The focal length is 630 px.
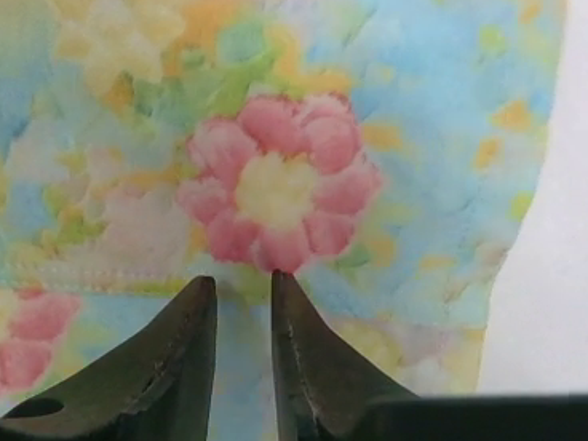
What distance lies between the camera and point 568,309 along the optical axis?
18.1 cm

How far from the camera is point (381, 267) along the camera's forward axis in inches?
6.63

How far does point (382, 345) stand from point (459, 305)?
0.024 m

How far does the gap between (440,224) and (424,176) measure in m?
0.014

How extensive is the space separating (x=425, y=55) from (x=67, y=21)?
8.9 cm

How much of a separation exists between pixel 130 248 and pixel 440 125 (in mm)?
86

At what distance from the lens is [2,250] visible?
0.156 metres

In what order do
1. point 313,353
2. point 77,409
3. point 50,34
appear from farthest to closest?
1. point 50,34
2. point 313,353
3. point 77,409

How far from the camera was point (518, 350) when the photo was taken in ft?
0.595

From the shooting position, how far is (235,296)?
0.164 meters

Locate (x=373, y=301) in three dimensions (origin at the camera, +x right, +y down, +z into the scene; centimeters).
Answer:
(2.1, 2.1, 16.9)

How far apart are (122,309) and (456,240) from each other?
9.0 cm

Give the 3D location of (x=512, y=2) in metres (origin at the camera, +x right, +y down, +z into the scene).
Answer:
(0.056, -0.056, 0.162)

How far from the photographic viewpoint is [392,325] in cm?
17.2

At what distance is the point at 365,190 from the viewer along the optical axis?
0.164 m

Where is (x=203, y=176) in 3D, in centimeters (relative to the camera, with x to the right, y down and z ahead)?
(-2.3, -1.1, 15.8)

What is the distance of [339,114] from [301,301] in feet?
0.186

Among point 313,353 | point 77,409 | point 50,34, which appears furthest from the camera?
point 50,34

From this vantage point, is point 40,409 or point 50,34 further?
point 50,34

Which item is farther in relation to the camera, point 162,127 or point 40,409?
point 162,127

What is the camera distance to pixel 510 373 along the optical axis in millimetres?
182

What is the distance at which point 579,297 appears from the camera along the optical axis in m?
0.181
